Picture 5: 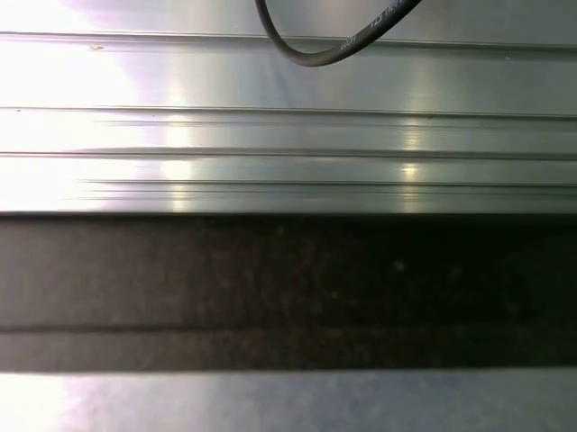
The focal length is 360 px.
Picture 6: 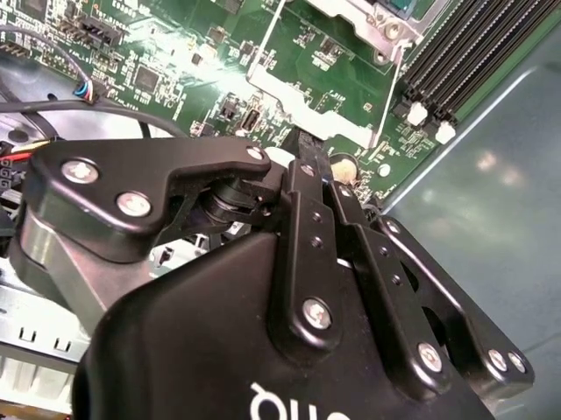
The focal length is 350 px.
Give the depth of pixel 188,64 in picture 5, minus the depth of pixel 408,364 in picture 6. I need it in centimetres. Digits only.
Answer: 14.3
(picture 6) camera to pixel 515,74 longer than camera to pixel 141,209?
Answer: yes
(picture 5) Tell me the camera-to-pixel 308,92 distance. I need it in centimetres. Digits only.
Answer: 22.3
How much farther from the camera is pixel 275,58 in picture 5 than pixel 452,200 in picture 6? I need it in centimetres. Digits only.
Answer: 3.2
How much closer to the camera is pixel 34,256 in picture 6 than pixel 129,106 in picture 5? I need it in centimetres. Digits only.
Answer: 14.5
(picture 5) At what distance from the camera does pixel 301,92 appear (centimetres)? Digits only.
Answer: 22.3
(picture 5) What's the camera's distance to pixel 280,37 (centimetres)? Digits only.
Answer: 20.3
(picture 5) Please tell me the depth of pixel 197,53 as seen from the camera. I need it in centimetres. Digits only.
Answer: 20.9
